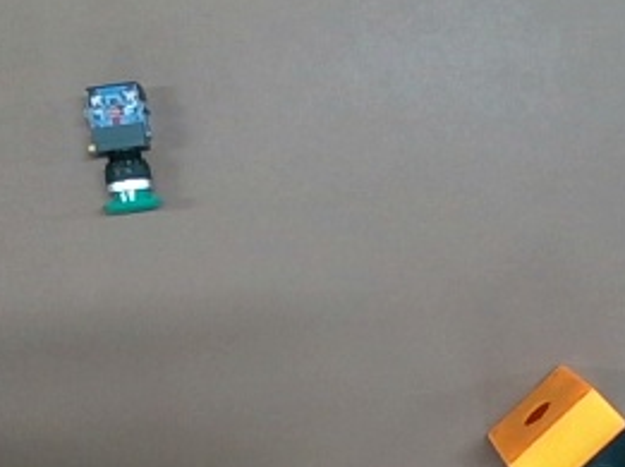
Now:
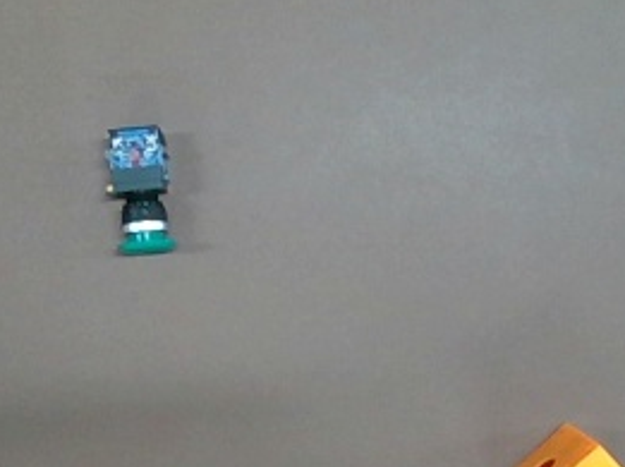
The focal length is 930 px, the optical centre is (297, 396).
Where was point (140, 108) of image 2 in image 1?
[118, 64]
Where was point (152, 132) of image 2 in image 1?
[131, 89]
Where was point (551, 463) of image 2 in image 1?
[546, 407]
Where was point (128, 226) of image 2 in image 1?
[111, 185]
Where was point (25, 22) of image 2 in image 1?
out of view
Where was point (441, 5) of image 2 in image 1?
out of view
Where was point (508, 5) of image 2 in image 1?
out of view
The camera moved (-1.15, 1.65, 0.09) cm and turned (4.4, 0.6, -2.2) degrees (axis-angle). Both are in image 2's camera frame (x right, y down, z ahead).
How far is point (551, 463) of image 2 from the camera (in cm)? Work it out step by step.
Same point in image 1: (546, 407)
Lens distortion: small
Corrected for the turn = (546, 407) rotated by (-4.4, -0.6, 2.2) degrees = (535, 488)
Parallax in y = 488 − 463 = 25 px
Pixels from centre = 488 − 396 = 92 px
Depth = (focal length × move down − pixels from centre × move ahead) ÷ parallax = (930 × 1.65 − 92 × 0.09) ÷ 25 = (1534.5 − 8.28) ÷ 25 = 1526.22 ÷ 25 = 61.0 cm
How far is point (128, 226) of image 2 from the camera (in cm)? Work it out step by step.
Same point in image 1: (111, 185)
Lens distortion: small
Corrected for the turn = (111, 185) rotated by (-4.4, -0.6, 2.2) degrees = (110, 252)
Parallax in y = 252 − 226 = 26 px
Pixels from centre = 252 − 396 = -144 px
Depth = (focal length × move down − pixels from centre × move ahead) ÷ parallax = (930 × 1.65 − (-144) × 0.09) ÷ 26 = (1534.5 − (-12.96)) ÷ 26 = 1547.46 ÷ 26 = 59.5 cm
